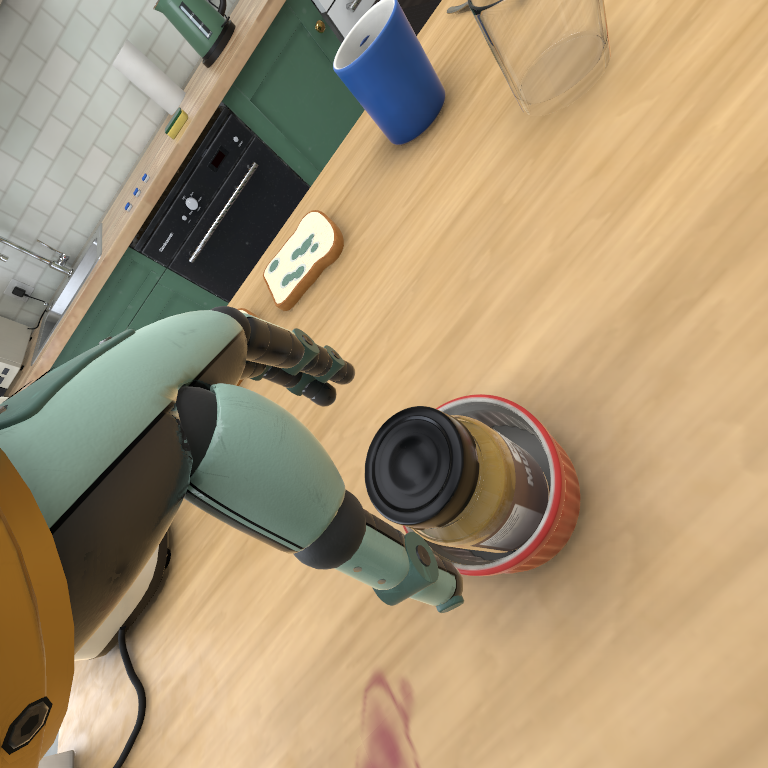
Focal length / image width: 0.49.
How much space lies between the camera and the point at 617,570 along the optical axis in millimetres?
184

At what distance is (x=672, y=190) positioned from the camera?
233 mm

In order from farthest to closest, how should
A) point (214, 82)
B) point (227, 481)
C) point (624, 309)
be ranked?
point (214, 82), point (624, 309), point (227, 481)

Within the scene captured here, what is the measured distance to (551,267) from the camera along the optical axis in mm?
265

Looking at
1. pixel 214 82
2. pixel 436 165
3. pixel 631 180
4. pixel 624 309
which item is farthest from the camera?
pixel 214 82

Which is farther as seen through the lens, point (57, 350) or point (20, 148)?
point (20, 148)

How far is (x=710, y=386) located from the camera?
188 mm

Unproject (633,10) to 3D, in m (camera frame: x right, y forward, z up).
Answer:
(0.193, 0.303, 0.289)

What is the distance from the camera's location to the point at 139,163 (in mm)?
1743

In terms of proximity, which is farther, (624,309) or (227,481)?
(624,309)

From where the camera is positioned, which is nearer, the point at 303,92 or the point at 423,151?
the point at 423,151

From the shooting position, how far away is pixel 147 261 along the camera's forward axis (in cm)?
149.0

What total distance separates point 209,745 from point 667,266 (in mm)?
455

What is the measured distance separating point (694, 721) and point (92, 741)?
530 mm

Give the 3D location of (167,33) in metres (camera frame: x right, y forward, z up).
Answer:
(-0.886, 1.603, 1.434)

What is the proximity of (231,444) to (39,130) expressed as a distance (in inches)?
89.05

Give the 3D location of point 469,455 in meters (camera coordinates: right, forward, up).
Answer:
(0.033, 0.150, -0.027)

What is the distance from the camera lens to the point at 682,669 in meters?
0.16

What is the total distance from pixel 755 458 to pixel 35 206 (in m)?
2.38

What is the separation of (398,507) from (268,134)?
169.7 cm

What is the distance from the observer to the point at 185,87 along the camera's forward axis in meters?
1.71

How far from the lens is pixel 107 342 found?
0.08 m

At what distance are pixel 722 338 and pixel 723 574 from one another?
0.11 meters
